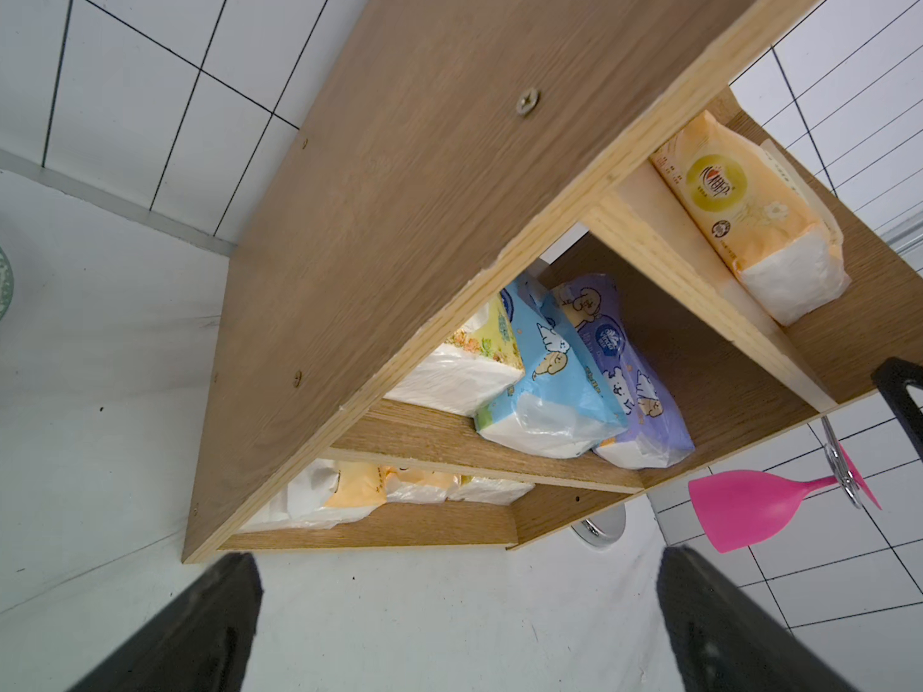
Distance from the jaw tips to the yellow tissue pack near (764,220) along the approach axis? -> approximately 19.5 cm
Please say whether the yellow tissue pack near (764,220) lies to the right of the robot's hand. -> yes
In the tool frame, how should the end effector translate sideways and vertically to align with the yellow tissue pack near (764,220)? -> right 19.3 cm / up 2.6 cm
